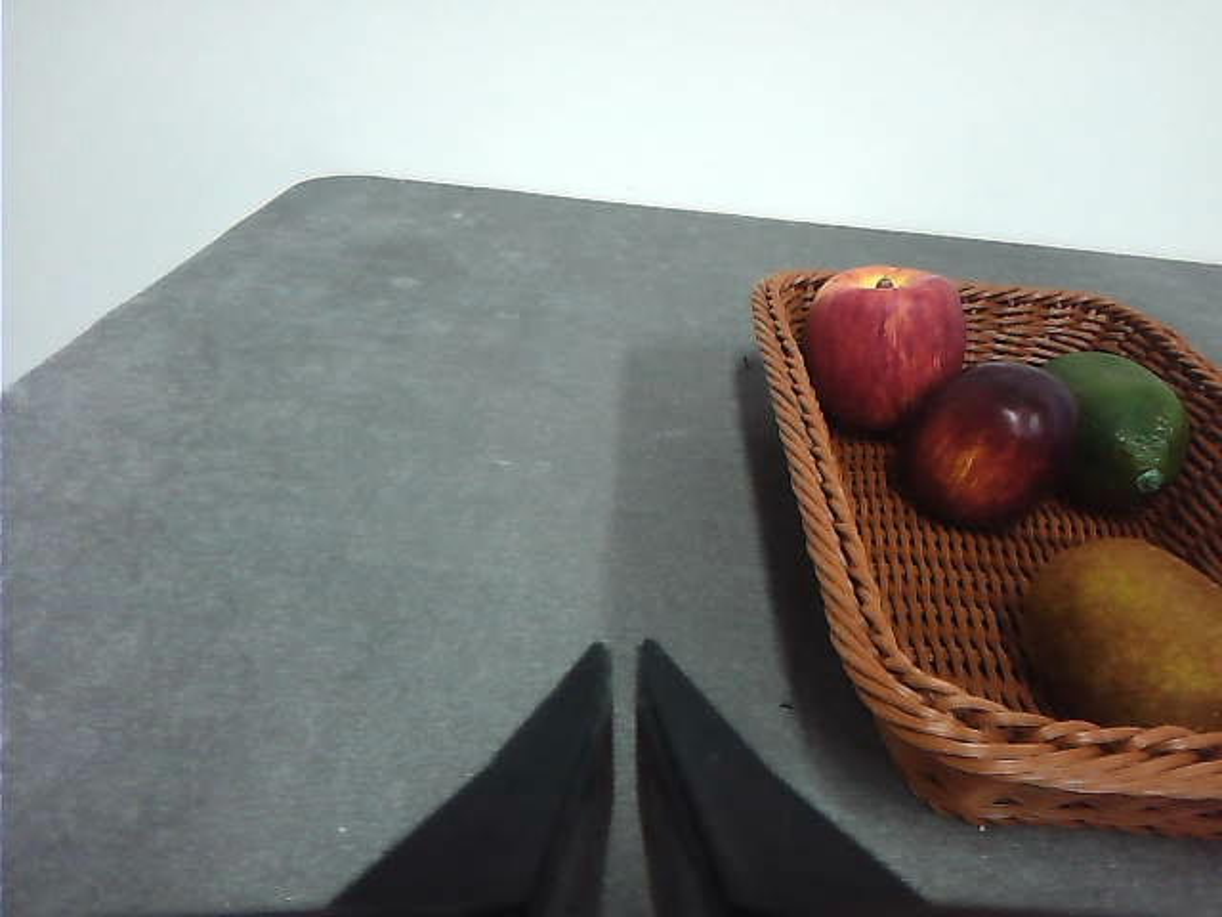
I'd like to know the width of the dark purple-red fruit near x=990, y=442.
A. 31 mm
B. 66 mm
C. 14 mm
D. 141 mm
B.
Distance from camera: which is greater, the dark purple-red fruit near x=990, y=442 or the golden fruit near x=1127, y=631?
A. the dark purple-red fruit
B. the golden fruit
A.
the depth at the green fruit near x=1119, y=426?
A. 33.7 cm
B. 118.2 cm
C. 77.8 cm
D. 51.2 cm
A.
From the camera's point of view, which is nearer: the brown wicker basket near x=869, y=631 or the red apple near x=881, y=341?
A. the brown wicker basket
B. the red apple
A.
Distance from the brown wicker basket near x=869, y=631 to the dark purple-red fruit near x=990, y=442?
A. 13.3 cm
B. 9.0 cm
A.
